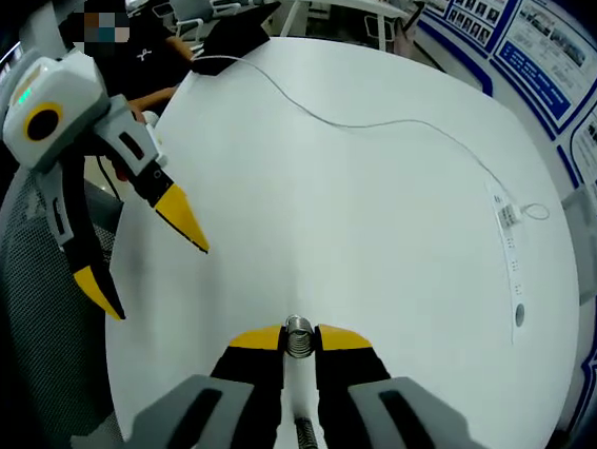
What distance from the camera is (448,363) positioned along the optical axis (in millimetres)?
181

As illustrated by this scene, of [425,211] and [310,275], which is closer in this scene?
[310,275]

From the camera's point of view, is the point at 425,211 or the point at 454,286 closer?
the point at 454,286

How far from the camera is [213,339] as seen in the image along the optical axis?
180 millimetres

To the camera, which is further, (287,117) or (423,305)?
(287,117)

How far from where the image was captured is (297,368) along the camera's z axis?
17.7 centimetres

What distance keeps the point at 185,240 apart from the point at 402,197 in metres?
0.26

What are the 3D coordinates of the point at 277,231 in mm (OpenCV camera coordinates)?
(-22, 7, 228)

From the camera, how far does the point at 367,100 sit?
0.33 metres

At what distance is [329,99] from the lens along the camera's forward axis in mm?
321

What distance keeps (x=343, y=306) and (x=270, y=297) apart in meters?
0.07

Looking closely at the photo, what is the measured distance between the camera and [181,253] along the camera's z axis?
0.21 m

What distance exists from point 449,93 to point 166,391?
783 millimetres

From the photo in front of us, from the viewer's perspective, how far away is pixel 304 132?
28.6 cm

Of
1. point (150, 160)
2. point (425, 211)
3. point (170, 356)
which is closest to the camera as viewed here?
point (150, 160)

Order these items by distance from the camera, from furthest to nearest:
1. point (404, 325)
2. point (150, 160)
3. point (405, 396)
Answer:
point (404, 325), point (150, 160), point (405, 396)

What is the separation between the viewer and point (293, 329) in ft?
0.36

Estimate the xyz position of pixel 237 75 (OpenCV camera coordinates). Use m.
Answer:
(-0.116, -0.280, 0.340)

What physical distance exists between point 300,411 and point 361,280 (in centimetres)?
14.9

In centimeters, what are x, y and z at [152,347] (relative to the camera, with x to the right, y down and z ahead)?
(-15.1, 12.7, 16.7)

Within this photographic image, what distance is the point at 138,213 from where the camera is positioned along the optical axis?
22.1 centimetres

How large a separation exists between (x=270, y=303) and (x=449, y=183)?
0.30m

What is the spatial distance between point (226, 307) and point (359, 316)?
0.423 ft
